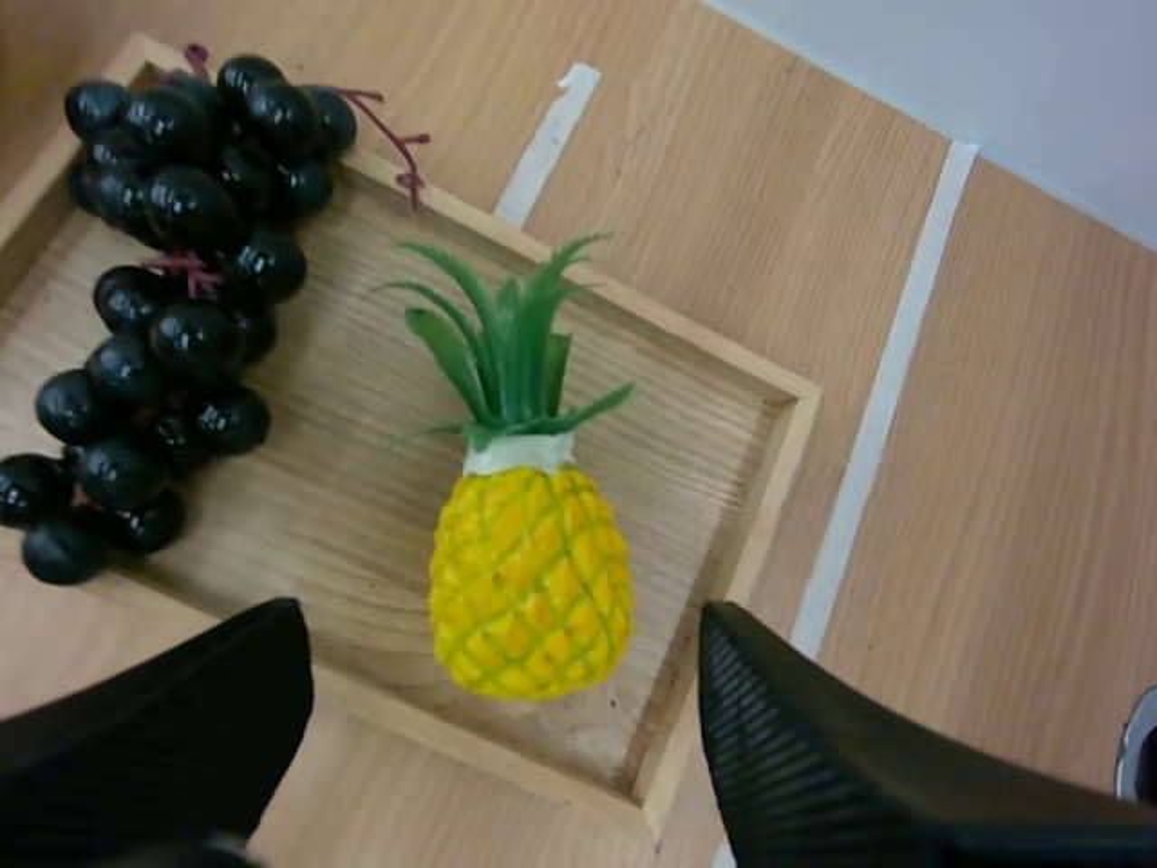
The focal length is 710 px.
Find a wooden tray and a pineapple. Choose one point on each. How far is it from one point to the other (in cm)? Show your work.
Wooden tray: at (322, 519), depth: about 22.5 cm
Pineapple: at (532, 601), depth: about 17.6 cm
Gap in the image plane: about 7.2 cm
Depth gap = 22.5 - 17.6 = 4.9 cm
Total distance = sqrt(gap in the image plane^2 + depth gap^2) = sqrt(7.2^2 + 4.9^2) = 8.7 cm
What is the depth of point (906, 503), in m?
0.275
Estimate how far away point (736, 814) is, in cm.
9.5
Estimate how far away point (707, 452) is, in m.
0.254
